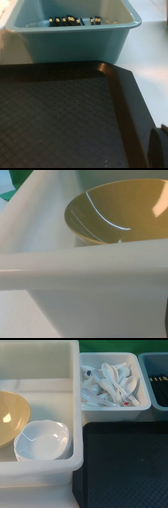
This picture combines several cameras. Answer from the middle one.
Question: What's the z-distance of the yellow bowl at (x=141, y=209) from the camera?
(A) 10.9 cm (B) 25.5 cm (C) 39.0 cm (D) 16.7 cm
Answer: C

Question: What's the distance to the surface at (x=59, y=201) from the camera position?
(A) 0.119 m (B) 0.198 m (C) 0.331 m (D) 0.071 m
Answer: C

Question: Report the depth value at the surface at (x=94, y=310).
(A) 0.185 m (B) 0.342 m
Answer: A

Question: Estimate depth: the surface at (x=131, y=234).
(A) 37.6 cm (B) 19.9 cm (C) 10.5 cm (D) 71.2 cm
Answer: A

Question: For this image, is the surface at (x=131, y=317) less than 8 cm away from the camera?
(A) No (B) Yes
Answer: A

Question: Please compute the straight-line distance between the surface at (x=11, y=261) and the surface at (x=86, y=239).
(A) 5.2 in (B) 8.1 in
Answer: A

